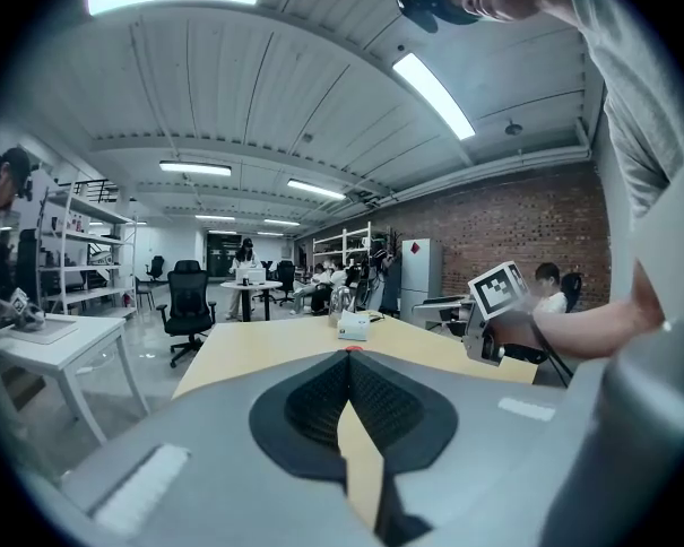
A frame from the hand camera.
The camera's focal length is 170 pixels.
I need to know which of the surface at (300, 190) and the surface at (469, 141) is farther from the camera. surface at (300, 190)
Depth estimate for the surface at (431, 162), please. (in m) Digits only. 2.35
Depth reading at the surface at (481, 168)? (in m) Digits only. 1.73
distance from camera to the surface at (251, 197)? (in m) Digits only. 3.68
